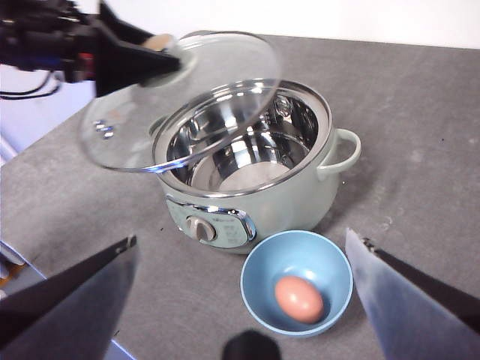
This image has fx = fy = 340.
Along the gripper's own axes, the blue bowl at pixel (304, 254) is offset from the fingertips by 0.071 metres to the right, 0.160 metres down and 0.232 metres forward.
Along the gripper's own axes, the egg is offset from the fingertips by 0.056 metres to the right, 0.179 metres down and 0.180 metres forward.
